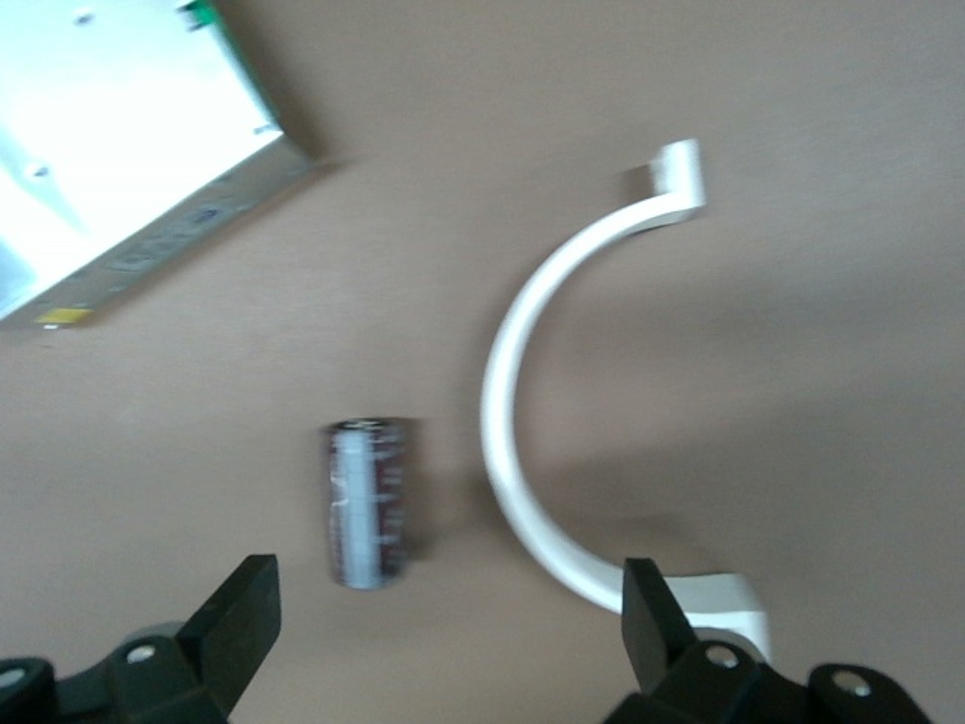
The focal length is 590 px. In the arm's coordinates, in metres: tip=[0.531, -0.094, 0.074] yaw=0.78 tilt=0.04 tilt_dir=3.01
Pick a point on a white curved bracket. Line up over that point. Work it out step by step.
White curved bracket: at (499, 427)
Going straight down, the gripper lands at: (467, 505)
Gap right in the image ~ 0.014 m
Gap up in the image ~ 0.037 m
Image right, in the arm's axes = (cos(yaw), sin(yaw)) = (cos(0.78), sin(0.78)) = (0.711, 0.703)
Image up, in the arm's axes = (-sin(yaw), cos(yaw)) = (-0.703, 0.711)
Move = gap right * image right + gap up * image up = 0.014 * (0.711, 0.703) + 0.037 * (-0.703, 0.711) = (-0.016, 0.036) m
Goal = tip + move = (0.531, -0.094) + (-0.016, 0.036) = (0.515, -0.058) m
Length of the move = sqrt((-0.016)**2 + 0.036**2) = 0.039 m
Lined up already (within 0.02 m)? 0.039 >= 0.02, so no
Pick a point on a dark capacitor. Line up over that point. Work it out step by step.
Dark capacitor: at (370, 503)
Going straight down, the gripper lands at: (467, 505)
Gap right in the image ~ -0.035 m
Gap up in the image ~ 0.010 m
Image right, in the arm's axes = (cos(yaw), sin(yaw)) = (cos(0.78), sin(0.78)) = (0.711, 0.703)
Image up, in the arm's axes = (-sin(yaw), cos(yaw)) = (-0.703, 0.711)
Move = gap right * image right + gap up * image up = -0.035 * (0.711, 0.703) + 0.010 * (-0.703, 0.711) = (-0.032, -0.017) m
Goal = tip + move = (0.531, -0.094) + (-0.032, -0.017) = (0.499, -0.111) m
Length of the move = sqrt((-0.032)**2 + (-0.017)**2) = 0.036 m
Lined up already (within 0.02 m)? 0.036 >= 0.02, so no
